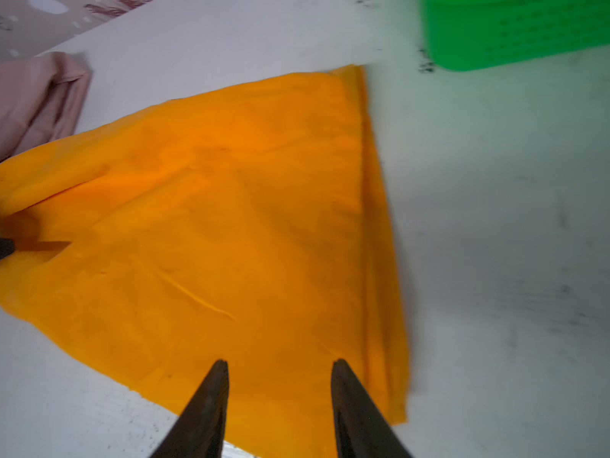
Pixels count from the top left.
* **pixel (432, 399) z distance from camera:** 0.178 metres.
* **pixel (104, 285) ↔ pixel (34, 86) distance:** 0.371 metres.
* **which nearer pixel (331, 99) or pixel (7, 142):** Pixel (331, 99).
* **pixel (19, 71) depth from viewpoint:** 0.428 metres.
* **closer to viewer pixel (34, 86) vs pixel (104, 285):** Pixel (104, 285).
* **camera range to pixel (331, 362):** 0.177 metres.
